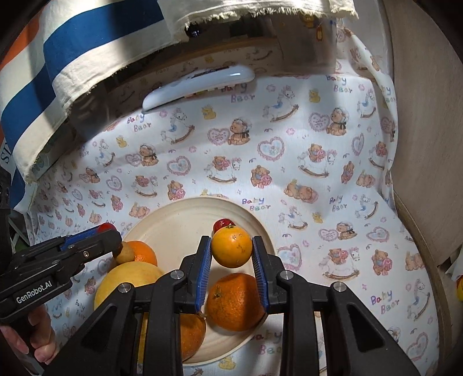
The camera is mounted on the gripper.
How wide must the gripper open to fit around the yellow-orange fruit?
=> The estimated width of the yellow-orange fruit is 2.6 cm.
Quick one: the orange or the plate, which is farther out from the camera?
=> Of the plate and the orange, the camera is farther from the plate.
